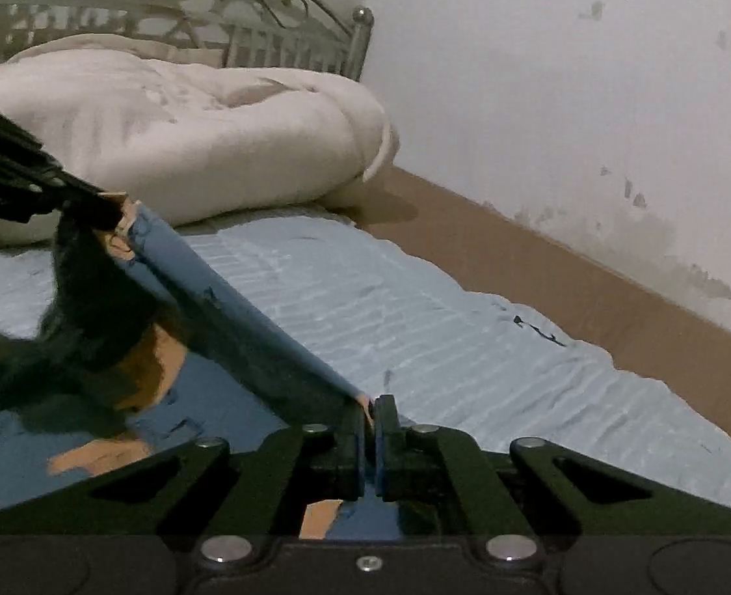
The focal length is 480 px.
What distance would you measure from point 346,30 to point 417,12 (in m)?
0.304

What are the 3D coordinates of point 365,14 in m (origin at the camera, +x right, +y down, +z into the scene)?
(-0.001, -1.120, 1.698)

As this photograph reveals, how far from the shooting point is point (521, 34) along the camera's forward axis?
4.288 feet

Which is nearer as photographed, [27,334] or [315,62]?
[27,334]

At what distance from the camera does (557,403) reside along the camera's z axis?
1.416 ft

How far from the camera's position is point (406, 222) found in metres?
1.109

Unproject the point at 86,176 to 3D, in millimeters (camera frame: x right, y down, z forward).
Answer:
(-321, -138, 482)

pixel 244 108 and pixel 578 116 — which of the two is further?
pixel 578 116

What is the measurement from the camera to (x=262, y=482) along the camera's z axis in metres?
0.076

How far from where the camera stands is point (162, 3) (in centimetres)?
123.1

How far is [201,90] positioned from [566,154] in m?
1.008

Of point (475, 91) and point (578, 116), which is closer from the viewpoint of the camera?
point (578, 116)

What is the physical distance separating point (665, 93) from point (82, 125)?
1.309 metres

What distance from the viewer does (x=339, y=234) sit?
73.6 cm

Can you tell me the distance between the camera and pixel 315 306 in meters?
0.515

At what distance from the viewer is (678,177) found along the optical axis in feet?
3.460

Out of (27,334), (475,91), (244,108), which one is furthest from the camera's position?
(475,91)

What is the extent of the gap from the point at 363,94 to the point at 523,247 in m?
0.542

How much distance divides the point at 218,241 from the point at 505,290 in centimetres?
51.0

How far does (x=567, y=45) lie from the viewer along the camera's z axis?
1.208 m

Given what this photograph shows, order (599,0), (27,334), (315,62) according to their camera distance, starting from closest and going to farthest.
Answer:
(27,334), (599,0), (315,62)

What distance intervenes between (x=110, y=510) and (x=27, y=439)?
0.232m

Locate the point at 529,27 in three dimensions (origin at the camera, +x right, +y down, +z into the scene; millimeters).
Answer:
(508, -838, 1284)
